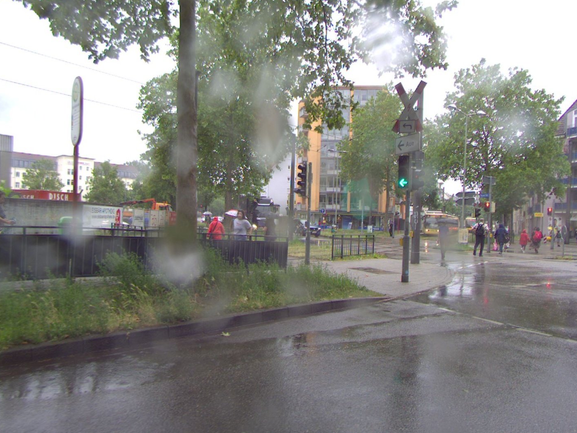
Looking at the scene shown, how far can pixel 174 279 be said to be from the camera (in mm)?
6508

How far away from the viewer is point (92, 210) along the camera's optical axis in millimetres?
20271

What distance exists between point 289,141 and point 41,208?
19424mm

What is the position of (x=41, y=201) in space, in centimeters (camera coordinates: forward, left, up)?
(1679, 1067, 63)

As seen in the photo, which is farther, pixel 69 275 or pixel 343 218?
pixel 343 218

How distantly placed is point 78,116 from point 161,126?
1952 centimetres

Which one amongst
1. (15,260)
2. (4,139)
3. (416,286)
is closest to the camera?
(15,260)

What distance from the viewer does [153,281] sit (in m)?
6.27

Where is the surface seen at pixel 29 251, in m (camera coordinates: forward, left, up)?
(6.39, 4.27, -0.55)

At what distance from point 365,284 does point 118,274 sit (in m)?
5.65

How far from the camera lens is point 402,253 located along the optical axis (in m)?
10.6

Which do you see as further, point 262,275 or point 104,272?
point 262,275

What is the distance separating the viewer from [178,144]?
6753mm

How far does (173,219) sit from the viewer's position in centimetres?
667

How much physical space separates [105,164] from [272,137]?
37192 millimetres

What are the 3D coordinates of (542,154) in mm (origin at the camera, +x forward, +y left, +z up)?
(37691, -22682, 5350)

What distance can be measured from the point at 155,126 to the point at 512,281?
72.0 feet

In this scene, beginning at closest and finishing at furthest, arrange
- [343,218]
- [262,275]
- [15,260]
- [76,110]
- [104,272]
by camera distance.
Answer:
1. [104,272]
2. [15,260]
3. [76,110]
4. [262,275]
5. [343,218]

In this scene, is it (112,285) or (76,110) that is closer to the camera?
(112,285)

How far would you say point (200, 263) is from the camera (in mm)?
7203

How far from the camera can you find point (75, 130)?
6784 millimetres

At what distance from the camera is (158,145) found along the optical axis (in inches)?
1089

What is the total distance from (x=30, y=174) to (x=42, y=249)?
55718mm
